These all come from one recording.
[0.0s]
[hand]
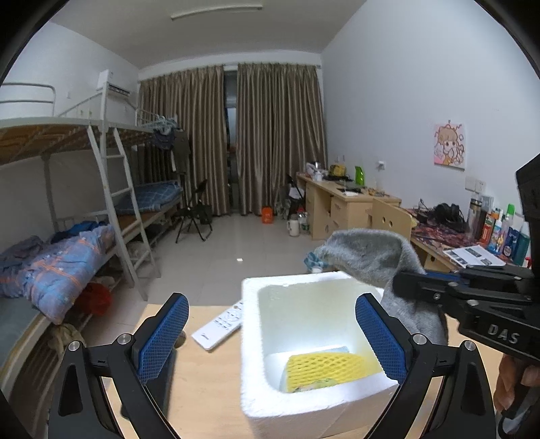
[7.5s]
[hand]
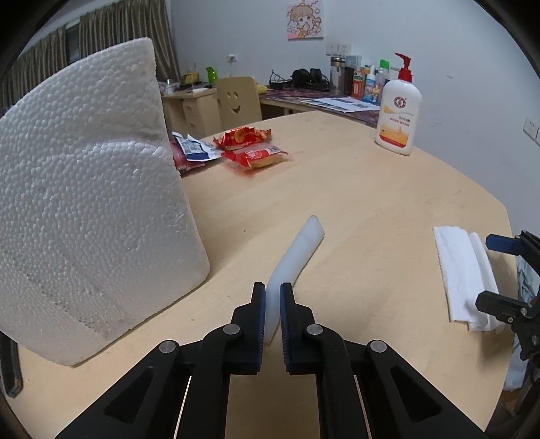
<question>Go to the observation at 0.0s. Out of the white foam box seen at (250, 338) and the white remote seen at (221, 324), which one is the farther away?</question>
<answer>the white remote</answer>
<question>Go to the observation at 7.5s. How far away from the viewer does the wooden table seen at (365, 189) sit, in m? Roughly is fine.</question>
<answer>roughly 0.2 metres</answer>
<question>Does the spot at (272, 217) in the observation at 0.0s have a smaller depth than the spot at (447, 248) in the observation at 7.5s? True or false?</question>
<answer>false</answer>
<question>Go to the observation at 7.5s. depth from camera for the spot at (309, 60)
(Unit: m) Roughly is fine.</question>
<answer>roughly 1.0 metres</answer>
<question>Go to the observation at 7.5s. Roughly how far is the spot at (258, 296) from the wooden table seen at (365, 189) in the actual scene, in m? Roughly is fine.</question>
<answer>roughly 0.2 metres</answer>
